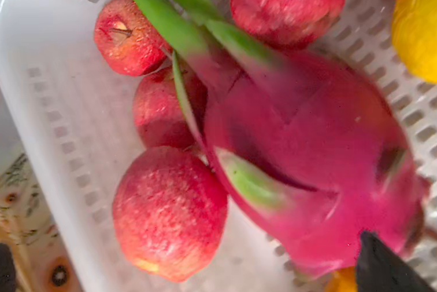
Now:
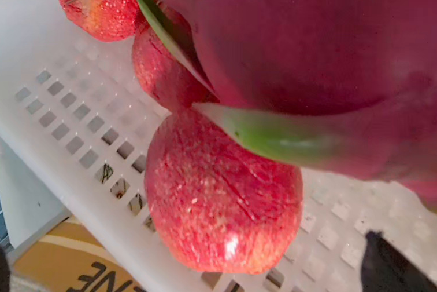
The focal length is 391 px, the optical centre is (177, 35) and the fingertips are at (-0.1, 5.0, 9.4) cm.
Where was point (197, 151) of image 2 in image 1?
[179, 176]
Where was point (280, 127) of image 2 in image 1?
[261, 179]
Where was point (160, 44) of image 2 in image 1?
[172, 98]
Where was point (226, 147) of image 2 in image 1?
[198, 184]
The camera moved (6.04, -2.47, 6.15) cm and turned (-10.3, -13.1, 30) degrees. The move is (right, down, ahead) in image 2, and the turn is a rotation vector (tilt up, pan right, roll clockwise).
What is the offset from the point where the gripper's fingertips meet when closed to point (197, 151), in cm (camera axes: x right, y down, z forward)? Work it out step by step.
In image 1: (179, 176)
Lens distortion: small
Without the rotation = (179, 176) rotated by (10.3, 13.1, -30) degrees = (318, 65)
Disparity in x = 318 - 197 = 121 px
Pixels from centre = 318 - 177 = 141 px
Depth = (focal length * move right - pixels from centre * move ahead) / disparity = (391 * 6.04 - 141 * 6.15) / 121 = (2361.64 - 867.15) / 121 = 1494.49 / 121 = 12.4 cm
Right of the camera: about 0.6 cm
Down from the camera: about 3.4 cm
From the fingertips = (right, down, depth) - fingertips = (0.6, 3.4, 12.4) - (-0.1, 5.0, 9.4) = (0.7, -1.6, 3.0) cm
Between the fingers? no
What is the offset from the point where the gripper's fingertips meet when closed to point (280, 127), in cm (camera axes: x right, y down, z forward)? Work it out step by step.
In image 1: (261, 179)
Lens distortion: small
Without the rotation = (261, 179) rotated by (10.3, 13.1, -30) degrees = (400, 29)
Disparity in x = 400 - 280 = 120 px
Pixels from centre = 400 - 177 = 223 px
Depth = (focal length * move right - pixels from centre * move ahead) / disparity = (391 * 6.04 - 223 * 6.15) / 120 = (2361.64 - 1371.45) / 120 = 990.19 / 120 = 8.3 cm
Right of the camera = (x - centre x) * depth / focal length = (280 - 177) * 8.3 / 391 = 2.2 cm
Down from the camera = (y - centre y) * depth / focal length = (127 - 35) * 8.3 / 391 = 2.0 cm
From the fingertips = (right, down, depth) - fingertips = (2.2, 2.0, 8.3) - (-0.1, 5.0, 9.4) = (2.3, -3.0, -1.1) cm
Between the fingers? no
